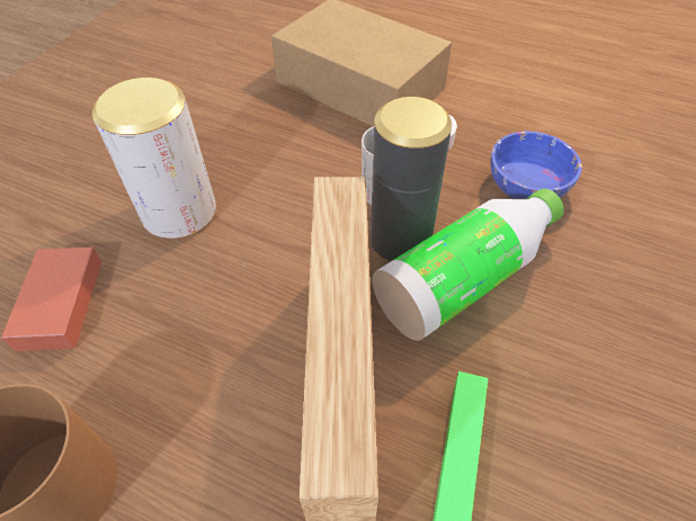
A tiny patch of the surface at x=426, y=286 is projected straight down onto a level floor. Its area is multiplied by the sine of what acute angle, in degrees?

66°.

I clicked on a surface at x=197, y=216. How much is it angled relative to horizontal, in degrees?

90°.

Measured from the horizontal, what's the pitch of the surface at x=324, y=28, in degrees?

0°.

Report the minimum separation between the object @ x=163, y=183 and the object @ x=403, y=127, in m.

0.142 meters.

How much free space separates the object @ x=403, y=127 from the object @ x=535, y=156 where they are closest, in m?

0.076 meters.

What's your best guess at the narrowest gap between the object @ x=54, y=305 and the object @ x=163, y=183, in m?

0.045 meters.

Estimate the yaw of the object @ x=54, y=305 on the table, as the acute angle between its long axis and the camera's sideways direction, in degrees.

87°.

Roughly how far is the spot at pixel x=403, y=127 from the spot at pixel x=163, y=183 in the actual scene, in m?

0.193 meters.

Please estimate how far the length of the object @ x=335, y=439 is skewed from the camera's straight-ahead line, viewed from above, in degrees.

0°.

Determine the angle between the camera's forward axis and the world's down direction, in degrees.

38°.

